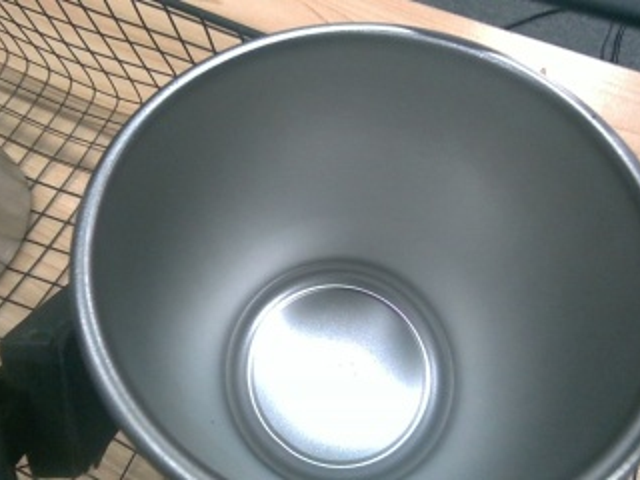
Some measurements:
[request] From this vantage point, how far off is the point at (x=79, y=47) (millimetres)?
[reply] 219 millimetres
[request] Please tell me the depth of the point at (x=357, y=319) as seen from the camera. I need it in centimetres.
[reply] 13 centimetres
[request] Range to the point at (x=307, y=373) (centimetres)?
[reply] 12 centimetres
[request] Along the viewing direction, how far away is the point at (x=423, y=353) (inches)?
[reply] 5 inches
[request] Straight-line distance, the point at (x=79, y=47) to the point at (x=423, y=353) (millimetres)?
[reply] 223 millimetres
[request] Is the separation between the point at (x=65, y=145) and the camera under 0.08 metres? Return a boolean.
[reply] false
